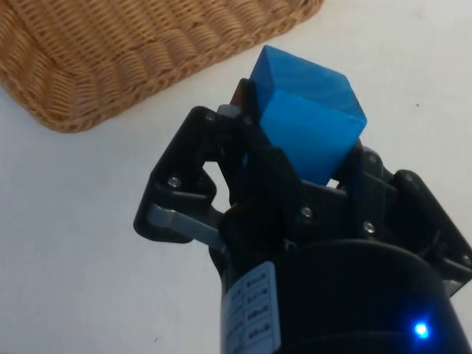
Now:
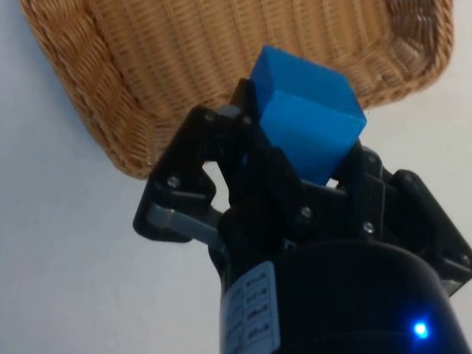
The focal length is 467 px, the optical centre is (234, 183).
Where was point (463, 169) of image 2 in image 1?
[379, 95]
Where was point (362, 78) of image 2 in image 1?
[254, 15]
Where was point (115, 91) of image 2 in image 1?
[30, 53]
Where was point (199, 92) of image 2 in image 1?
[110, 46]
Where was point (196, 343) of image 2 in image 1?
[163, 289]
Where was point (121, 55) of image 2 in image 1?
[31, 20]
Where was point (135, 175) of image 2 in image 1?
[59, 129]
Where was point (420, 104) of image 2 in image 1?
[324, 36]
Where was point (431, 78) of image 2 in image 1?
[314, 5]
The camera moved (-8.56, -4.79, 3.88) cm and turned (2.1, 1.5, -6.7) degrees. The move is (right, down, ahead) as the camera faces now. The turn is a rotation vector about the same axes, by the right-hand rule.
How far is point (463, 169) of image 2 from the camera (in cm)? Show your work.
Same point in image 1: (379, 95)
Lens distortion: small
Corrected for the turn = (379, 95) rotated by (-2.1, -1.5, 6.7) degrees = (373, 130)
Disparity in x = 373 - 463 = -90 px
Pixels from centre = 373 - 234 = 139 px
Depth = (focal length * move right - pixels from centre * move ahead) / disparity = (467 * (-8.56) - 139 * 3.88) / (-90) = (-3997.52 - 539.32) / (-90) = -4536.84 / (-90) = 50.4 cm
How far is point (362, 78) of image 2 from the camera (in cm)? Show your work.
Same point in image 1: (254, 15)
Lens distortion: small
Corrected for the turn = (254, 15) rotated by (-2.1, -1.5, 6.7) degrees = (260, 37)
Disparity in x = 260 - 362 = -102 px
Pixels from centre = 260 - 234 = 26 px
Depth = (focal length * move right - pixels from centre * move ahead) / disparity = (467 * (-8.56) - 26 * 3.88) / (-102) = (-3997.52 - 100.88) / (-102) = -4098.4 / (-102) = 40.2 cm
